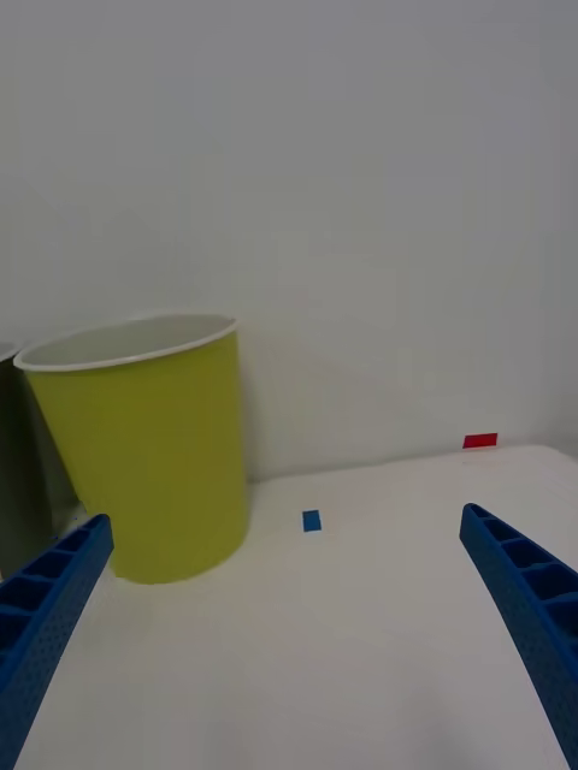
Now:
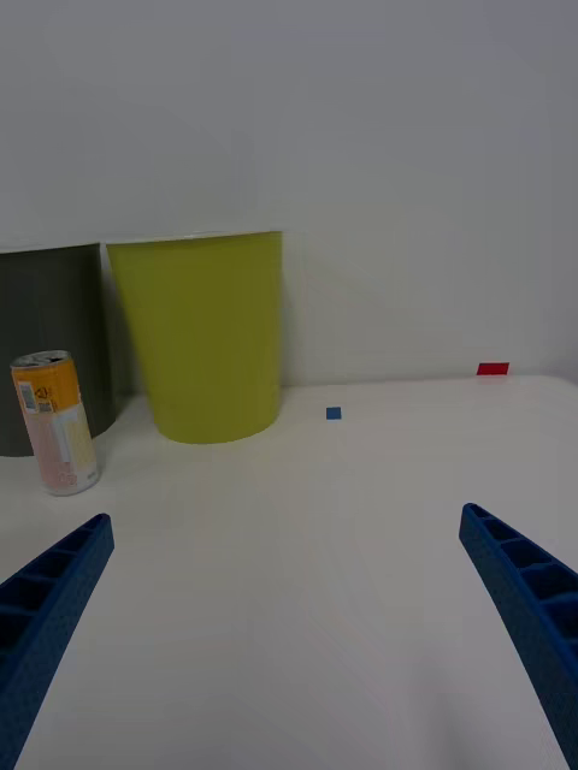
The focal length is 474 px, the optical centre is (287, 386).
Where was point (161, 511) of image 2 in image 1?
[110, 715]
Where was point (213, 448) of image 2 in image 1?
[174, 588]
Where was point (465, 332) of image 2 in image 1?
[448, 406]
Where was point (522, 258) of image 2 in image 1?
[503, 325]
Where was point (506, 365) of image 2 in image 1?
[494, 435]
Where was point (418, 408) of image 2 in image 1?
[407, 506]
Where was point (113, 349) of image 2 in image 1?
[51, 457]
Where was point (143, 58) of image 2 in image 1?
[60, 131]
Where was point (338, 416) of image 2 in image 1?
[317, 525]
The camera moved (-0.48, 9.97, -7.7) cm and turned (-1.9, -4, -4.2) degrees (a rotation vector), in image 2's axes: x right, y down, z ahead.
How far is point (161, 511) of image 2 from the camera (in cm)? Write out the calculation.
In image 1: (110, 715)
Lens distortion: small
Without the rotation = (110, 715) rotated by (1.9, 4, 4.2) degrees = (128, 673)
Parallax in y = 673 - 511 = 162 px
Pixels from centre = 673 - 386 = 287 px
Depth = (focal length · move down - pixels from centre · move ahead) / parallax = (474 · 9.97 - 287 · (-7.7)) / 162 = (4725.78 - (-2209.9)) / 162 = 6935.68 / 162 = 42.8 cm
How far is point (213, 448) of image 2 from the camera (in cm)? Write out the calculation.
In image 1: (174, 588)
Lens distortion: small
Without the rotation = (174, 588) rotated by (1.9, 4, 4.2) degrees = (196, 560)
Parallax in y = 560 - 448 = 112 px
Pixels from centre = 560 - 386 = 174 px
Depth = (focal length · move down - pixels from centre · move ahead) / parallax = (474 · 9.97 - 174 · (-7.7)) / 112 = (4725.78 - (-1339.8)) / 112 = 6065.58 / 112 = 54.2 cm
